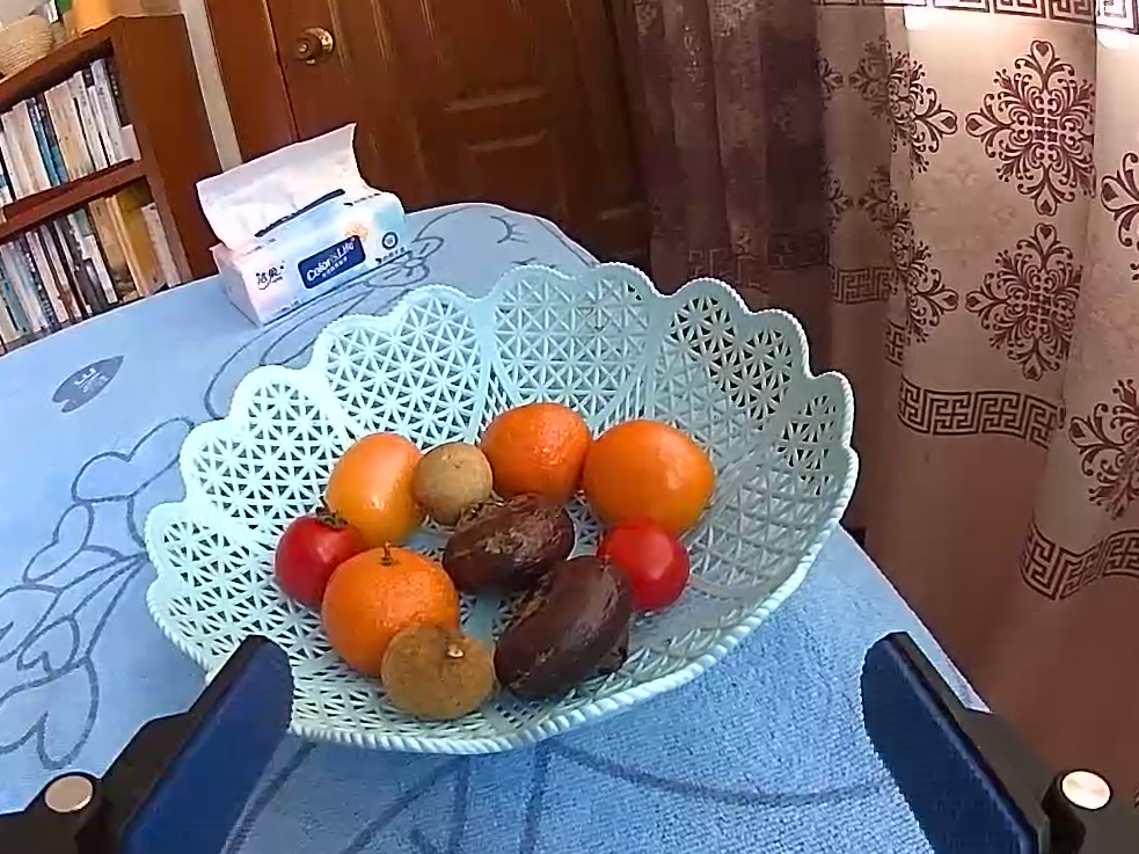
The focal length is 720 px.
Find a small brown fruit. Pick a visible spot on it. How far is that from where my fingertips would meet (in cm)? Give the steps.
Where the fingertips would meet: pixel (576, 639), depth: about 12.9 cm
Small brown fruit: pixel (439, 674), depth: about 16.3 cm
Forward = object depth - fingertip depth = 16.3 - 12.9 = 3.4 cm
Right of the fingertips: about -3.3 cm
Down from the fingertips: about 1.9 cm
Total distance = sqrt(forward^2 + right^2 + down^2) = sqrt(3.4^2 + (-3.3)^2 + 1.9^2) = 5.1 cm
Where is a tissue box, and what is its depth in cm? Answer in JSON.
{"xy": [298, 225], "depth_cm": 44.8}
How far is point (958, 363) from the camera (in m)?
0.59
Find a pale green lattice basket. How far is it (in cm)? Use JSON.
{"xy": [600, 340], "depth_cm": 28.8}
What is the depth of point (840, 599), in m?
0.20
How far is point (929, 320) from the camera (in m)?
0.58
